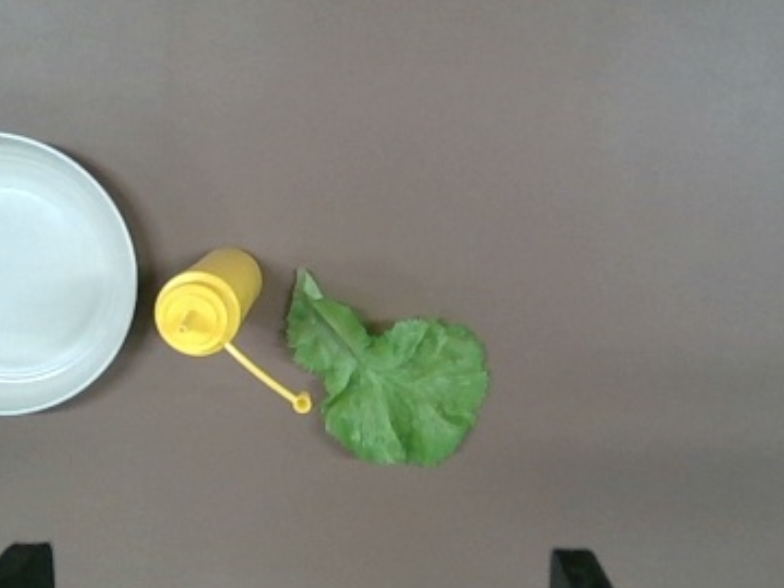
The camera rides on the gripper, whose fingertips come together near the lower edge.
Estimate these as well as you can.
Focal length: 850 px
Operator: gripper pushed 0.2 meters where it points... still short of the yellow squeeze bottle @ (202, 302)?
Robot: yes
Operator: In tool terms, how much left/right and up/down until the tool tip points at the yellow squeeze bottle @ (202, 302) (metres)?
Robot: Needs 0.074 meters left and 0.004 meters up to point at the yellow squeeze bottle @ (202, 302).
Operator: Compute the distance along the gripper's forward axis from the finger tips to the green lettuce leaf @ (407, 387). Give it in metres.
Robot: That'd be 0.431 meters.
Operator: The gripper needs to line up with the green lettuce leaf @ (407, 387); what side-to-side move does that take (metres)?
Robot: From here, 0.044 meters right.
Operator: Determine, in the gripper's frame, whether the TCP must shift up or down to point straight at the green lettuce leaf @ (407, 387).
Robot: In gripper coordinates, the vertical direction toward the green lettuce leaf @ (407, 387) is down.
